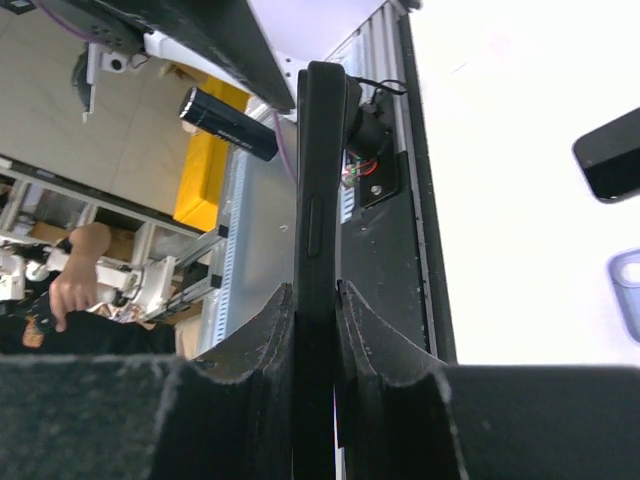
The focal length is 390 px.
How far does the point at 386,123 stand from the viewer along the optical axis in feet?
1.886

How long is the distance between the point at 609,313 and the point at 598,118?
179 millimetres

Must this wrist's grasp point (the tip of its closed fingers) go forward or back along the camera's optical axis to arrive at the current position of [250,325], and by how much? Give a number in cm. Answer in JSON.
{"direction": "back", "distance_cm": 5.3}

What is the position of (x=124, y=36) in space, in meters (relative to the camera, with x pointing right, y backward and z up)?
(-0.220, -0.430, 0.231)

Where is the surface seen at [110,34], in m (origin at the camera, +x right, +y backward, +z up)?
(-0.234, -0.427, 0.231)

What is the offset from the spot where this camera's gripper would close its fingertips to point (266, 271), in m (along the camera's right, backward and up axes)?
(-0.099, -0.565, -0.035)

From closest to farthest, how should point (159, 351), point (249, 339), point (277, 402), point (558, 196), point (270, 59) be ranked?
point (277, 402)
point (249, 339)
point (270, 59)
point (558, 196)
point (159, 351)

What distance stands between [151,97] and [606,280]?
2.774 m

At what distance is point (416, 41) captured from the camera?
592 millimetres

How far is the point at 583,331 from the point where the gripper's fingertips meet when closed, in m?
0.270

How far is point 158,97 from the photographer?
255.8 centimetres

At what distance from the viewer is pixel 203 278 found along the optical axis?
0.917 m

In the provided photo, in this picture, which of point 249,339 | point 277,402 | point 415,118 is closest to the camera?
point 277,402

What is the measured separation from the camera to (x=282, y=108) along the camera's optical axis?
0.218m

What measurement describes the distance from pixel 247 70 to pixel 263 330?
0.158 metres

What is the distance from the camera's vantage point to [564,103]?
1.248 ft

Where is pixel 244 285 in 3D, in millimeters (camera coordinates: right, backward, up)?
(-151, -762, -83)

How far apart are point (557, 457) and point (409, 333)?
0.425 metres

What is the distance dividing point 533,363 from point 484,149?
0.233 m

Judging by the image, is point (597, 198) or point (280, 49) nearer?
point (597, 198)

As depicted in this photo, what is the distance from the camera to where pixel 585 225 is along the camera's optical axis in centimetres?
33.2

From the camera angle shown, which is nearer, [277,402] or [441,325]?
[277,402]

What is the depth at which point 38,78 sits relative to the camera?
2.123 meters

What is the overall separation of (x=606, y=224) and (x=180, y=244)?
2777mm

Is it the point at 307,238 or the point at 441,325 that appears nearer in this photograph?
the point at 307,238

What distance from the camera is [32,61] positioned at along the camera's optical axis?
2114 millimetres

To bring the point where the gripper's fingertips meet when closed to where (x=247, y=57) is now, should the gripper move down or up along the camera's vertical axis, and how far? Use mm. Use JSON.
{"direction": "up", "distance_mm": 116}
